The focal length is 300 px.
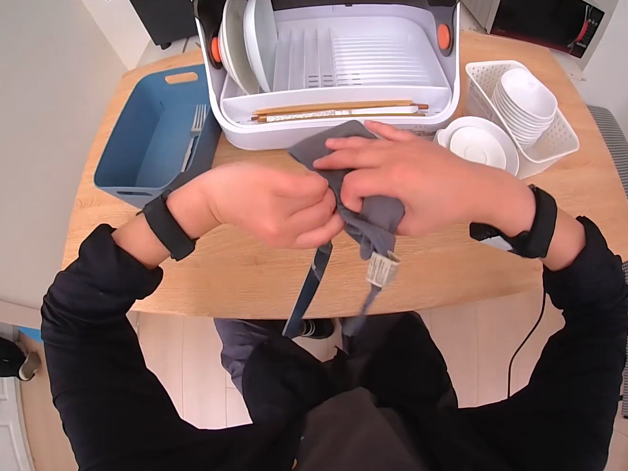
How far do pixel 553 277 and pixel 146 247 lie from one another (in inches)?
15.19

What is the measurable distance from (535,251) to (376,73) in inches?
15.78

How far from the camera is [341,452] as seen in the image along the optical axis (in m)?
0.20

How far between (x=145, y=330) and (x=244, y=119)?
1210 millimetres

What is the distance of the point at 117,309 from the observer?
22.9 cm

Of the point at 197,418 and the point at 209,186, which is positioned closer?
the point at 209,186

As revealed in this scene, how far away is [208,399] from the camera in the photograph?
1.05m

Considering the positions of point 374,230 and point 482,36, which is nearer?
point 374,230

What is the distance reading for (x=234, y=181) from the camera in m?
0.24

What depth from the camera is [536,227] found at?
0.19m

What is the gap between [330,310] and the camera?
0.37m

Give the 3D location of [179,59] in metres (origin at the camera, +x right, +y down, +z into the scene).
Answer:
(-0.341, -0.443, 0.593)

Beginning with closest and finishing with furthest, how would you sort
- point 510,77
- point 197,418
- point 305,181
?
point 305,181 → point 510,77 → point 197,418

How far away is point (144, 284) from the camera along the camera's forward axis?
0.24 meters

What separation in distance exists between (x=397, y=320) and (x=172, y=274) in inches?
19.10

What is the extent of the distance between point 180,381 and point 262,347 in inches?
29.86

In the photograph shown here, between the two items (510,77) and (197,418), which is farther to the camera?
(197,418)

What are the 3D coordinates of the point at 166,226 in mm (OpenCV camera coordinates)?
(-128, -7, 232)

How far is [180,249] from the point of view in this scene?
0.24 m

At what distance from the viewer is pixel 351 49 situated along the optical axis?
0.47m

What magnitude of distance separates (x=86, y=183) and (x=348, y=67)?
0.58 m

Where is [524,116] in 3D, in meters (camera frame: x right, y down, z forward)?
(0.308, -0.164, 0.317)

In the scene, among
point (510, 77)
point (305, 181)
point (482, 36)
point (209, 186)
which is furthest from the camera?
point (482, 36)
